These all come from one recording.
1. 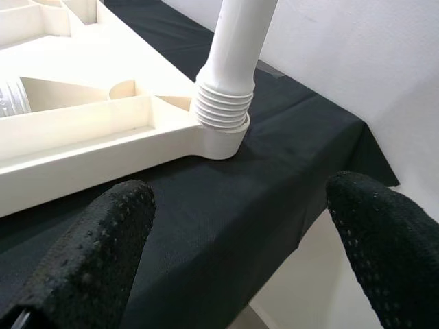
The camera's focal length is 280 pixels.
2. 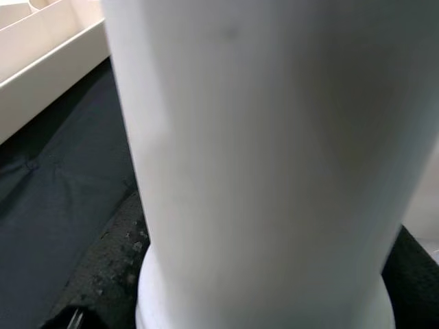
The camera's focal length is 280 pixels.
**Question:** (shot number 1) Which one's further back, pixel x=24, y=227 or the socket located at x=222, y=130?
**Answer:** That's the socket located at x=222, y=130.

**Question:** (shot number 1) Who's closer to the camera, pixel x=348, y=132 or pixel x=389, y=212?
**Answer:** Pretty sure it's pixel x=389, y=212.

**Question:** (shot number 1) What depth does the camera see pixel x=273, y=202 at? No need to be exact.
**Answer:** Roughly 250 millimeters from the viewpoint.

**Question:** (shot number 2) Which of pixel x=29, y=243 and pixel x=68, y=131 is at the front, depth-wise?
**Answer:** The closer one is pixel x=29, y=243.

